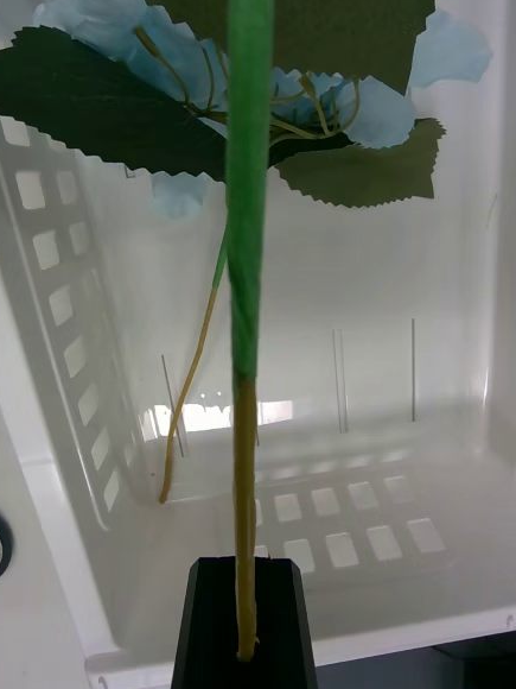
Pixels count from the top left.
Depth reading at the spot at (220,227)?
265 millimeters.
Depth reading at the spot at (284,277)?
279 millimeters.
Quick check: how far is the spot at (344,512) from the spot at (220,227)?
194 millimeters.
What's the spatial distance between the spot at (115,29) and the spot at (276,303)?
161 millimeters.
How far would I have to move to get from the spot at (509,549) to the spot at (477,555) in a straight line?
18 millimeters.
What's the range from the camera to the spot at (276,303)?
284 millimeters.
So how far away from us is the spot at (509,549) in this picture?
261 millimeters.
